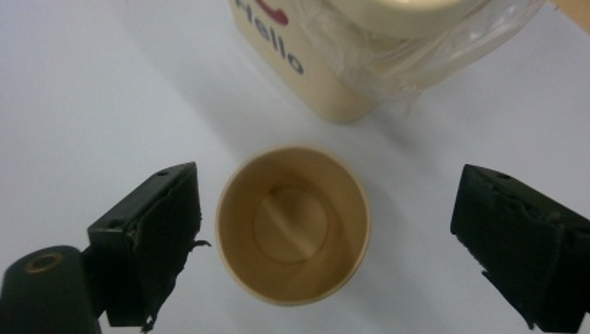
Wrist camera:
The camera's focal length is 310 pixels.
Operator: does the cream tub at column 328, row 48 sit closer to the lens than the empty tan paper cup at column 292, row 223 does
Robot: Yes
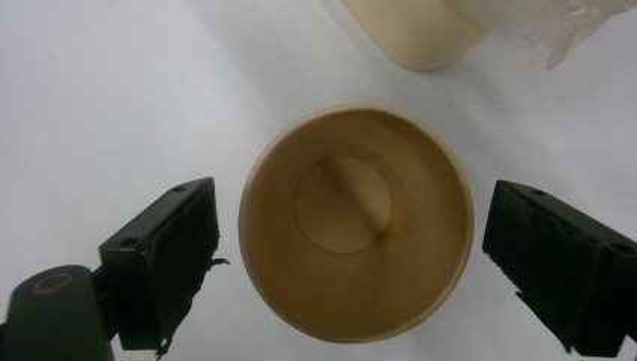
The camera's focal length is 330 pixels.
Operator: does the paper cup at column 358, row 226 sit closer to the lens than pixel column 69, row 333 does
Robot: No
